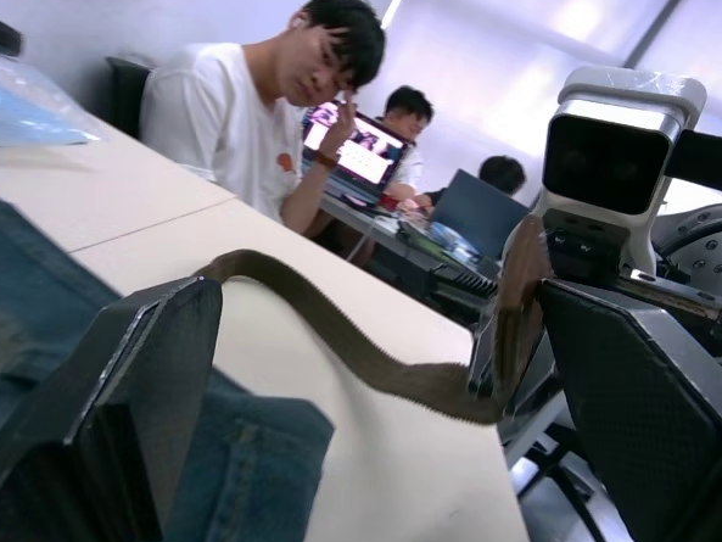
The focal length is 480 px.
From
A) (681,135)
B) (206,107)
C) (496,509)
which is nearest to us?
(681,135)

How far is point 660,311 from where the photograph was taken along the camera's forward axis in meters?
0.075

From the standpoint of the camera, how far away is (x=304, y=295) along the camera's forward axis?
45.1 centimetres

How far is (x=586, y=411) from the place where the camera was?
0.081 m

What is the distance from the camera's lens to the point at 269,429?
27.9cm

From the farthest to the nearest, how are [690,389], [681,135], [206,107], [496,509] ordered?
[206,107] → [496,509] → [681,135] → [690,389]

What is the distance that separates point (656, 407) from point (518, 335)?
0.040 meters

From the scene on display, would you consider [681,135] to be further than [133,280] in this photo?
No

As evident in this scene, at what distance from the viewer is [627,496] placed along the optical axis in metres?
0.069

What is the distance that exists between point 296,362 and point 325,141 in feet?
2.669

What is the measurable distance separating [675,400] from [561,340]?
0.029 meters

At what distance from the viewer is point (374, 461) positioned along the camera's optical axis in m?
0.320

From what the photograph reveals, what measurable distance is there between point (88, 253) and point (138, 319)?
36.4cm

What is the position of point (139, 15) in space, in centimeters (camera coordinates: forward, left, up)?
(88.5, 41.7, 48.1)

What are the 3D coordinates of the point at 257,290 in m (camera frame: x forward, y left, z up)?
(0.441, 0.096, -0.018)

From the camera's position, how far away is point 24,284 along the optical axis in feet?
1.027

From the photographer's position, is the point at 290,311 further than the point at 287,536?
Yes

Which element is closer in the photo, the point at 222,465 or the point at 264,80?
the point at 222,465

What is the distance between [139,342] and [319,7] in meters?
1.002

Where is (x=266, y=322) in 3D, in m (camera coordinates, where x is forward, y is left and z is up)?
(0.402, 0.080, -0.043)

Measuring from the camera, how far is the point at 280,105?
3.406ft

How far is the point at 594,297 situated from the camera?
83 millimetres

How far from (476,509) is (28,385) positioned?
11.38 inches
